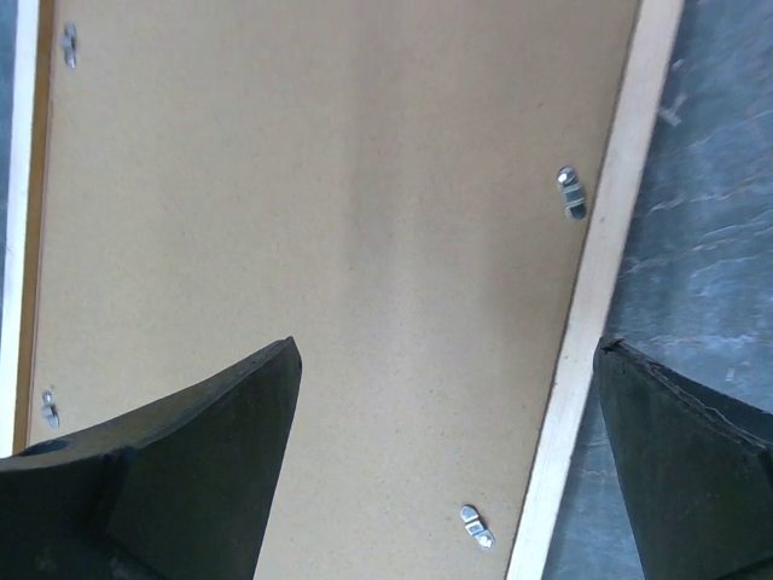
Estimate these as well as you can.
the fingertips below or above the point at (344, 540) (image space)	above
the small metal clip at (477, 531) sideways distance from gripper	0.6 inches to the right
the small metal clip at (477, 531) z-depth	10.1 inches
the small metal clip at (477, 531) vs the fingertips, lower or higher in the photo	lower
